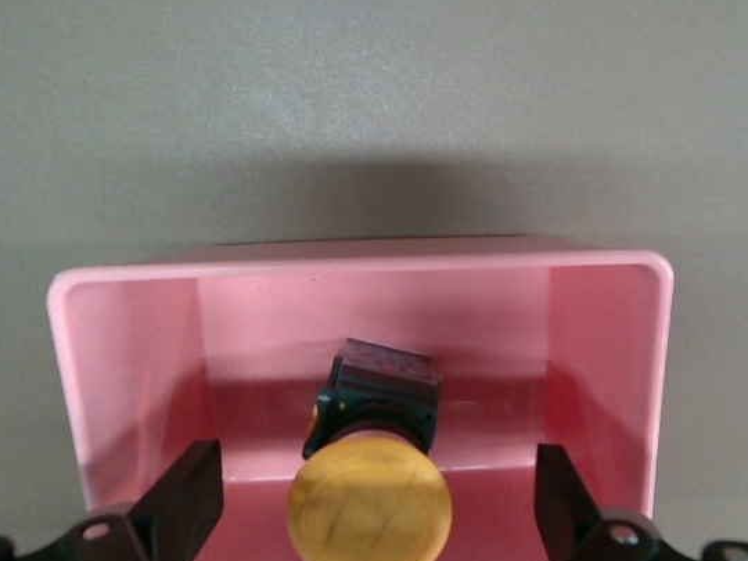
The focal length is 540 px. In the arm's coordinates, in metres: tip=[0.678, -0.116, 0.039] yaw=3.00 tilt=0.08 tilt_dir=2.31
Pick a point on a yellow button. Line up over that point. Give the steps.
Yellow button: at (370, 510)
Going straight down, the gripper lands at: (383, 457)
Error right in the image ≈ -0.003 m
Error up in the image ≈ 0.012 m (measured in the arm's xy plane; from this camera angle, the point appears below the landing spot)
Image right, in the arm's axes = (cos(yaw), sin(yaw)) = (cos(3.00), sin(3.00)) = (-0.990, 0.141)
Image up, in the arm's axes = (-sin(yaw), cos(yaw)) = (-0.141, -0.990)
Move = error right × image right + error up × image up = -0.003 × (-0.990, 0.141) + 0.012 × (-0.141, -0.990) = (0.001, -0.012) m
New position = tip + move = (0.678, -0.116) + (0.001, -0.012) = (0.679, -0.128) m
Length of the move = √(0.001² + (-0.012)²) = 0.012 m
Lined up before moving (within 0.02 m)? 0.012 < 0.02, so yes
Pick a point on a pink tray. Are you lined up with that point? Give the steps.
Pink tray: at (360, 261)
Going straight down, the gripper lands at: (383, 457)
Error right in the image ≈ -0.004 m
Error up in the image ≈ 0.066 m
Image right, in the arm's axes = (cos(yaw), sin(yaw)) = (cos(3.00), sin(3.00)) = (-0.990, 0.141)
Image up, in the arm's axes = (-sin(yaw), cos(yaw)) = (-0.141, -0.990)
Move = error right × image right + error up × image up = -0.004 × (-0.990, 0.141) + 0.066 × (-0.141, -0.990) = (-0.005, -0.066) m
New position = tip + move = (0.678, -0.116) + (-0.005, -0.066) = (0.673, -0.182) m
Length of the move = √((-0.005)² + (-0.066)²) = 0.066 m
Lined up (within 0.02 m)? 0.066 ≥ 0.02, so no
